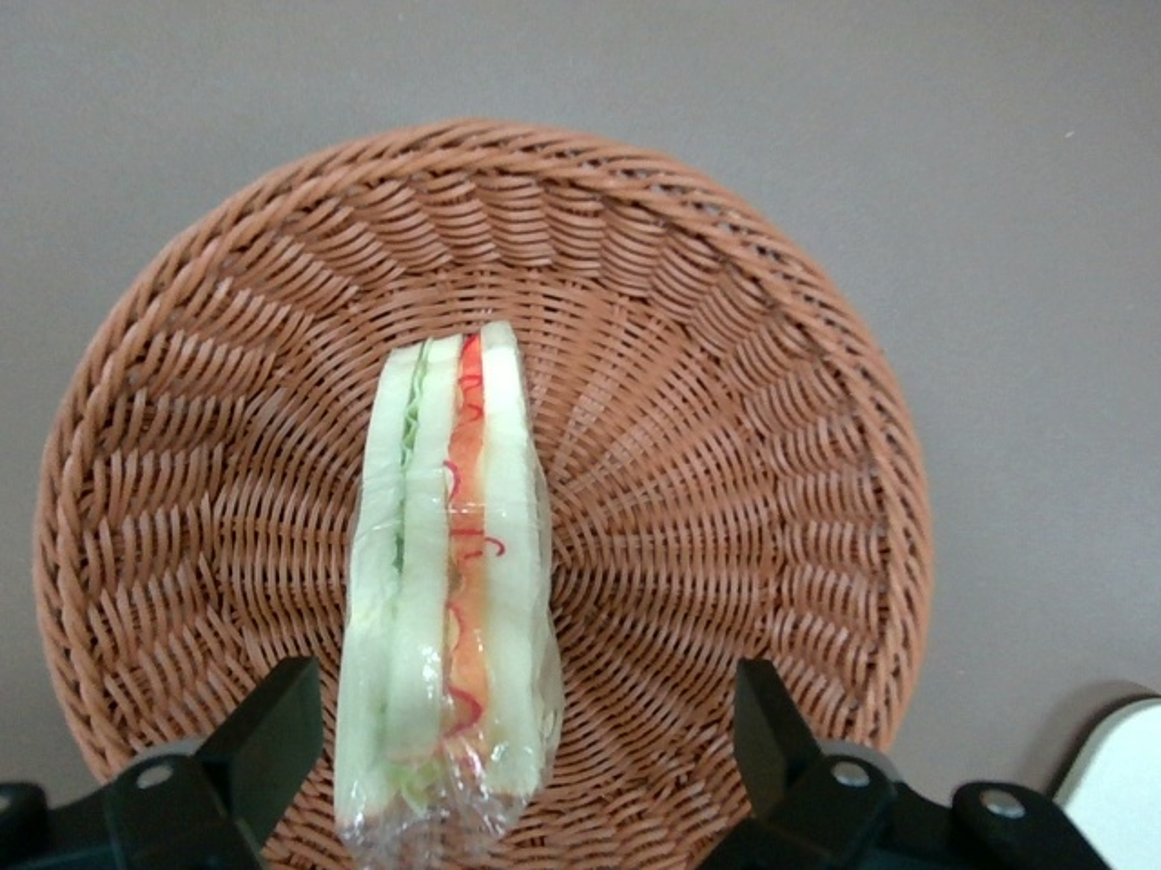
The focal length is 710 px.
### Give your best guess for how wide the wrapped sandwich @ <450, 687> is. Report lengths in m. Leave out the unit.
0.052

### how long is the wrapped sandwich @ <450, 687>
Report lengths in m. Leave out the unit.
0.145

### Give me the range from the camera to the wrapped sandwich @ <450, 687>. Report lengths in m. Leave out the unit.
0.165

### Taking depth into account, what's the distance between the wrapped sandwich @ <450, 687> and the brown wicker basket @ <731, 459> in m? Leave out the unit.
0.146

